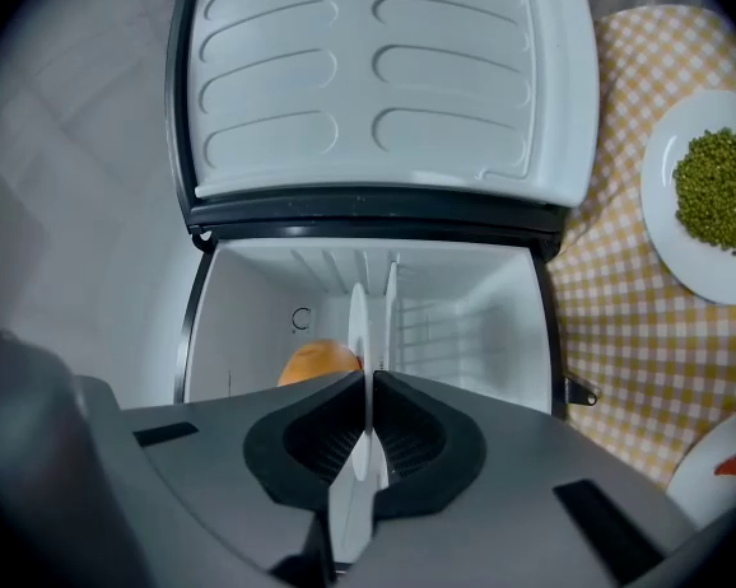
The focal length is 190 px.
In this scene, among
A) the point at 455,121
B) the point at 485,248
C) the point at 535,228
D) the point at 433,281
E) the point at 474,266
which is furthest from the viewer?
the point at 433,281

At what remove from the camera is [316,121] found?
5.08 inches

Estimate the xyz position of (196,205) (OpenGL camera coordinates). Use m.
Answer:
(-0.197, 0.098, -0.164)

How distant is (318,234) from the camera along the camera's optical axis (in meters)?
0.208

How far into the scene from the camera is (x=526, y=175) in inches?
5.46

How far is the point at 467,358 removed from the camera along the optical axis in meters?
0.352

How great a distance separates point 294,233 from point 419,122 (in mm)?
173

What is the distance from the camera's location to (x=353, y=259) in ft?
0.802

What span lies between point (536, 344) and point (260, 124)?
379mm

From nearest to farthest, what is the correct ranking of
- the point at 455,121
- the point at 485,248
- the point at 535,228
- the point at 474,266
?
the point at 455,121
the point at 535,228
the point at 485,248
the point at 474,266

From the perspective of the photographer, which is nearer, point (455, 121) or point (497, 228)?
point (455, 121)

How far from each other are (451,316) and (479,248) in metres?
0.218

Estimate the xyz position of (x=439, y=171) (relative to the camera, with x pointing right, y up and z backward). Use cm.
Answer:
(6.6, 11.1, -14.8)

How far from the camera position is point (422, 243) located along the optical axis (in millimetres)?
212

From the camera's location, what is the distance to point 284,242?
219 mm

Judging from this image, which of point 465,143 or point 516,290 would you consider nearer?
point 465,143

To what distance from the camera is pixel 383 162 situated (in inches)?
5.87

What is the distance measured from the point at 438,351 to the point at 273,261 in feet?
1.151

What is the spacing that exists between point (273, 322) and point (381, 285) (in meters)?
0.223

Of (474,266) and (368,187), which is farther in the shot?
(474,266)

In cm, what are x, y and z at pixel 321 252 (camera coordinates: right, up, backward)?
(-5.8, 5.1, -23.1)

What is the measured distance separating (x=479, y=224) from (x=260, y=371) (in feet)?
1.311

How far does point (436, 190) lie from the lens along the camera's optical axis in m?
0.156
